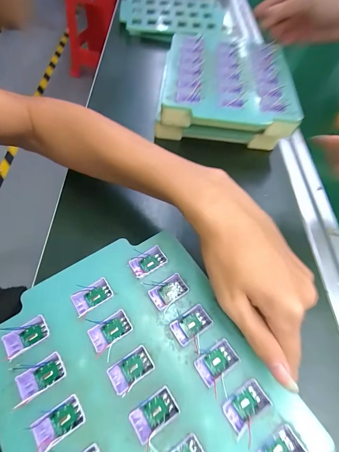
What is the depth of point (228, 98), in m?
0.357
